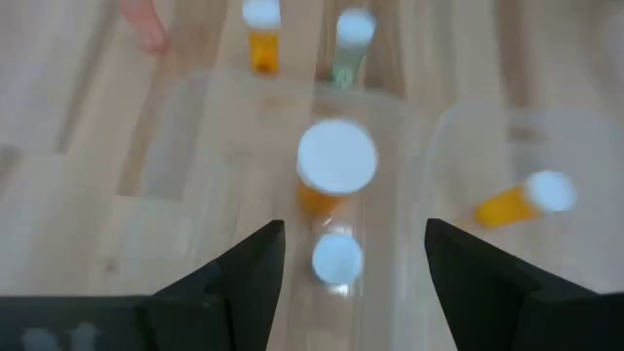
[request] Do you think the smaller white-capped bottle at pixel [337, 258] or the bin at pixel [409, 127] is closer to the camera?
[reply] smaller white-capped bottle
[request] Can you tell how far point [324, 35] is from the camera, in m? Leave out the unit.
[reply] 0.290
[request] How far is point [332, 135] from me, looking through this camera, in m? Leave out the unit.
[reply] 0.177
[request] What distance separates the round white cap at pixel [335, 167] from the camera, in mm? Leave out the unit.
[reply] 170
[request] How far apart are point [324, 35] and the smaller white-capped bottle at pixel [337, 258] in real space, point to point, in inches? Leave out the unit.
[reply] 8.5
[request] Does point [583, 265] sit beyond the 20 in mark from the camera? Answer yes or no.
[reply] No
